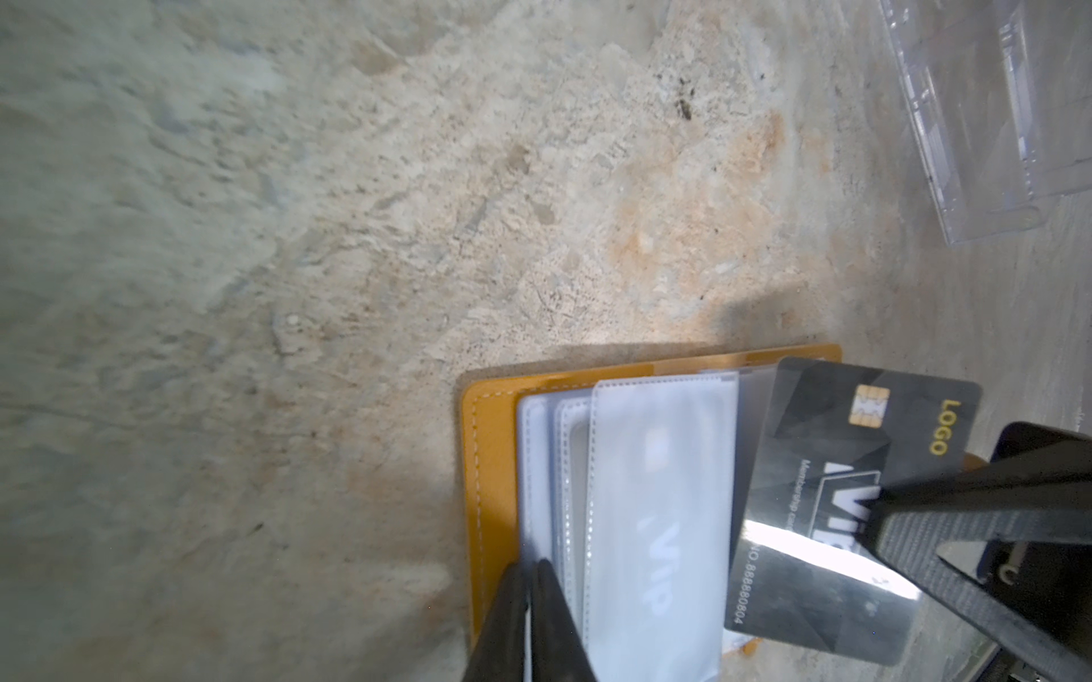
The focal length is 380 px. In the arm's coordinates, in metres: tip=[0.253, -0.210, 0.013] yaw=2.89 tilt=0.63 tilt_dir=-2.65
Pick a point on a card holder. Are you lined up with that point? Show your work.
Card holder: pixel (493, 472)
Going straight down, the gripper lands at: (526, 569)
Gap right in the picture: about -0.010 m
Gap up in the picture: about 0.025 m
Picture right, in the arm's axes = (cos(yaw), sin(yaw)) = (cos(2.89), sin(2.89)) = (-0.969, 0.249)
Picture up, in the arm's axes = (-sin(yaw), cos(yaw)) = (-0.249, -0.969)
Move = gap right * picture right + gap up * picture up = -0.010 * (-0.969, 0.249) + 0.025 * (-0.249, -0.969) = (0.003, -0.027) m
New position = tip + move = (0.253, -0.210) + (0.003, -0.027) = (0.256, -0.237) m
Distance to move = sqrt(0.003^2 + (-0.027)^2) = 0.027 m
Lined up (within 0.02 m)? 0.027 >= 0.02, so no
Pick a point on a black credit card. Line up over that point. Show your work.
Black credit card: pixel (815, 448)
Going straight down, the gripper lands at: (526, 569)
Gap right in the picture: about 0.089 m
Gap up in the picture: about 0.023 m
Picture right, in the arm's axes = (cos(yaw), sin(yaw)) = (cos(2.89), sin(2.89)) = (-0.969, 0.249)
Picture up, in the arm's axes = (-sin(yaw), cos(yaw)) = (-0.249, -0.969)
Move = gap right * picture right + gap up * picture up = 0.089 * (-0.969, 0.249) + 0.023 * (-0.249, -0.969) = (-0.092, 0.000) m
New position = tip + move = (0.253, -0.210) + (-0.092, 0.000) = (0.161, -0.210) m
Distance to move = sqrt((-0.092)^2 + 0.000^2) = 0.092 m
Lined up before moving (within 0.02 m)? 0.092 >= 0.02, so no
